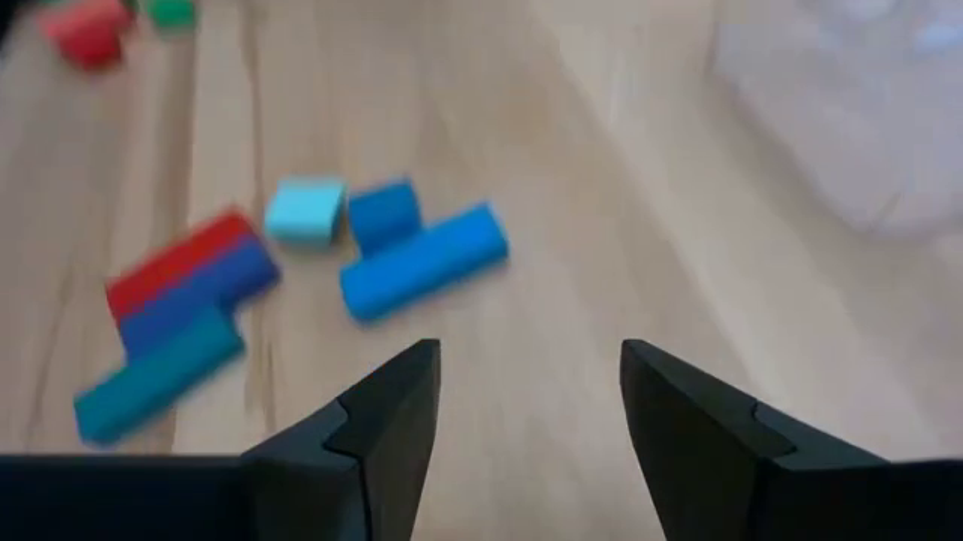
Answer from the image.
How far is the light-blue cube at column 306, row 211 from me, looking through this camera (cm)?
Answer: Approx. 23.8 cm
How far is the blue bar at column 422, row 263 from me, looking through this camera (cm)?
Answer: Approx. 21.6 cm
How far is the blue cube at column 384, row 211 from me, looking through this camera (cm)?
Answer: Approx. 22.9 cm
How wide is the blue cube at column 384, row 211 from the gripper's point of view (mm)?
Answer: Approx. 33 mm
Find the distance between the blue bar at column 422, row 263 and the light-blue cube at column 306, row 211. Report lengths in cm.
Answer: Approx. 6.9 cm
